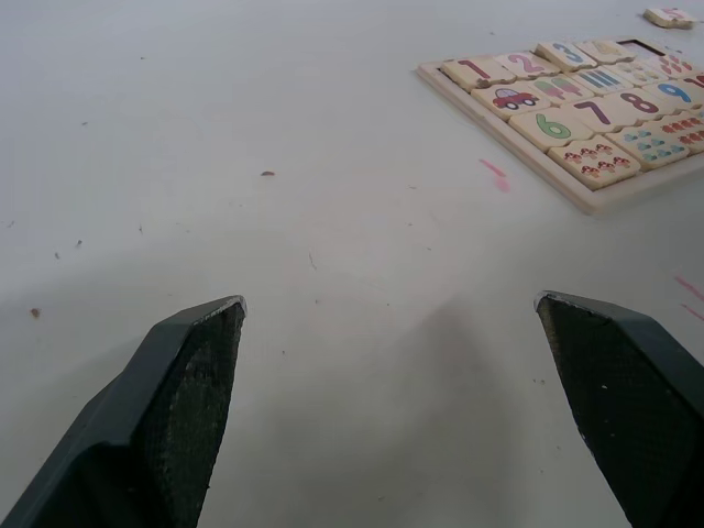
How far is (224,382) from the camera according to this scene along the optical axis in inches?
3.36

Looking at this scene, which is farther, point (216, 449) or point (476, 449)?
point (476, 449)

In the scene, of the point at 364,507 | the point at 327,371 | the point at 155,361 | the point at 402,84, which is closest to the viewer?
the point at 155,361

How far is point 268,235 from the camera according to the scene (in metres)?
0.145

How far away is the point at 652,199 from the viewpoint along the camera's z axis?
0.187m

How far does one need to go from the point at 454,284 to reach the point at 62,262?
12.1 centimetres

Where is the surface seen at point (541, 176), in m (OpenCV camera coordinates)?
(0.083, -0.038, 0.188)

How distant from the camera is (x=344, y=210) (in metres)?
0.157

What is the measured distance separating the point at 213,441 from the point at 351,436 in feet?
0.124

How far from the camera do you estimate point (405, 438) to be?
0.107 m

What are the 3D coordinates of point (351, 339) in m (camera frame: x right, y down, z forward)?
(0.000, 0.021, 0.123)

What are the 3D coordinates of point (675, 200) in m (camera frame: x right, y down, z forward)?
(0.142, -0.028, 0.188)

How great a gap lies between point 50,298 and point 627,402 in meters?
0.139

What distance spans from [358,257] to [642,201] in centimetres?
13.3

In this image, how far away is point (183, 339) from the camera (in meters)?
0.069

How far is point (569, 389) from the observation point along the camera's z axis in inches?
3.45

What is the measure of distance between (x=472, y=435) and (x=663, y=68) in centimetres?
29.2

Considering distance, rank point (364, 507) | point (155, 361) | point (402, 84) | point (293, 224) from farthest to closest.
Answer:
1. point (402, 84)
2. point (293, 224)
3. point (364, 507)
4. point (155, 361)

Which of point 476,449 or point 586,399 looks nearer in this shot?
point 586,399

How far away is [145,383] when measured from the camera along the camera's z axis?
61mm

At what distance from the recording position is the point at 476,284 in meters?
0.143

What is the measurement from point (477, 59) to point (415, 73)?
0.041 meters

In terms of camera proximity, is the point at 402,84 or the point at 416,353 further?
the point at 402,84
